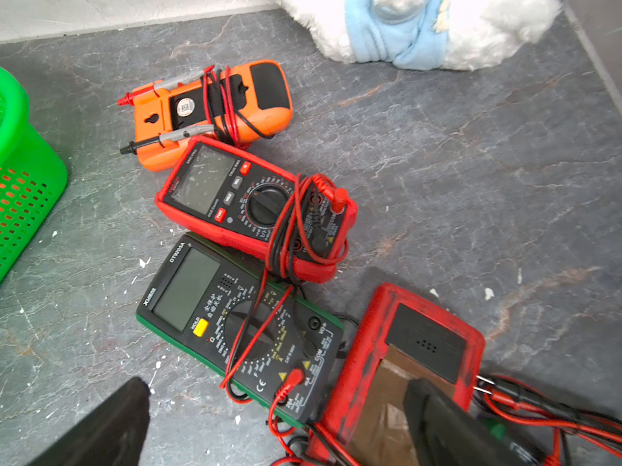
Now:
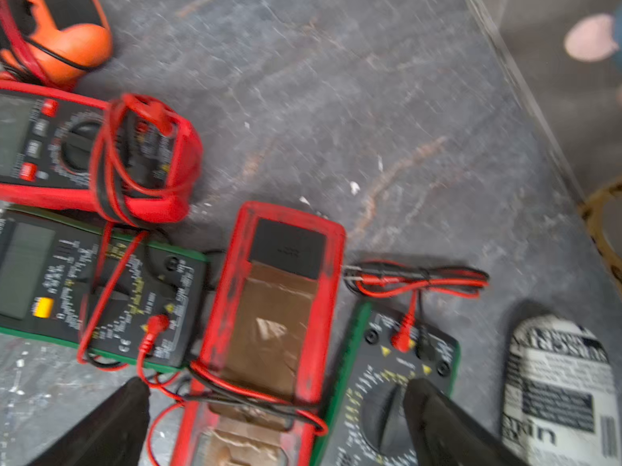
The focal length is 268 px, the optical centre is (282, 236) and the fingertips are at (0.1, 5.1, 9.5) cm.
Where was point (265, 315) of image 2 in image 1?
[395, 402]
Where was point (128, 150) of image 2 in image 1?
[304, 218]
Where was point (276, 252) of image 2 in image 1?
[413, 342]
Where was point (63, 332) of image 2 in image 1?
[212, 355]
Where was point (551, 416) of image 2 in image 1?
out of view
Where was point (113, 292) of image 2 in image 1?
[262, 334]
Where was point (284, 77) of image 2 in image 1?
[429, 172]
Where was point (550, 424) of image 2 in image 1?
out of view
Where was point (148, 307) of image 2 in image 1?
[287, 357]
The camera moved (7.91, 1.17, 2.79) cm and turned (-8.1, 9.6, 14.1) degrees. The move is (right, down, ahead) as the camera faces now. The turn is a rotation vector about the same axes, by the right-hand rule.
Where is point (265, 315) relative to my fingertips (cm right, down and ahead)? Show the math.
Same point in image 1: (395, 402)
Lens distortion: small
With the camera's turn undone = (395, 402) rotated by (8.1, -9.6, -14.1) degrees = (368, 323)
Shift in x = 368 - 265 = 103 px
Pixels from centre = 368 - 282 = 86 px
Depth = (focal length × move right - pixels from centre × move ahead) / shift = (268 × 7.91 - 86 × 2.79) / 103 = (2119.88 - 239.94) / 103 = 1879.94 / 103 = 18.3 cm
Right of the camera ≈ -1.2 cm
Down from the camera ≈ 5.0 cm
Offset = (right, down, depth) - fingertips = (-1.2, 5.0, 18.3) - (0.1, 5.1, 9.5) = (-1.3, -0.1, 8.8) cm
Between the fingers? no
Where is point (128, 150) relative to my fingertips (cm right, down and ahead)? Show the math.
Same point in image 1: (304, 218)
Lens distortion: small
With the camera's turn undone = (304, 218) rotated by (8.1, -9.6, -14.1) degrees = (249, 180)
Shift in x = 249 - 128 = 121 px
Pixels from centre = 249 - 282 = -33 px
Depth = (focal length × move right - pixels from centre × move ahead) / shift = (268 × 7.91 - (-33) × 2.79) / 121 = (2119.88 - (-92.07)) / 121 = 2211.95 / 121 = 18.3 cm
Right of the camera ≈ -10.5 cm
Down from the camera ≈ -5.5 cm
Offset = (right, down, depth) - fingertips = (-10.5, -5.5, 18.3) - (0.1, 5.1, 9.5) = (-10.6, -10.6, 8.8) cm
Between the fingers? no
